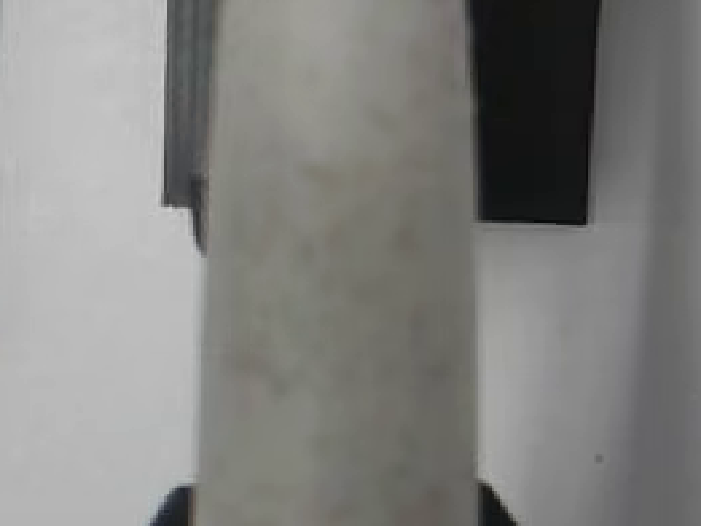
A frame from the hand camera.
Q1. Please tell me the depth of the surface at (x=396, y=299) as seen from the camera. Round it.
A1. 7 cm

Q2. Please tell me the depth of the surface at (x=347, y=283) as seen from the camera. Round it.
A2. 7 cm

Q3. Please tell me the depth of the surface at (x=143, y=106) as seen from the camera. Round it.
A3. 25 cm

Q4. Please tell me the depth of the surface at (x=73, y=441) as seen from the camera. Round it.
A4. 25 cm

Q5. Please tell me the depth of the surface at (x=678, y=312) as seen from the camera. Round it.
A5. 24 cm

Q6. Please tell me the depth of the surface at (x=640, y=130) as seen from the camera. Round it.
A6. 24 cm

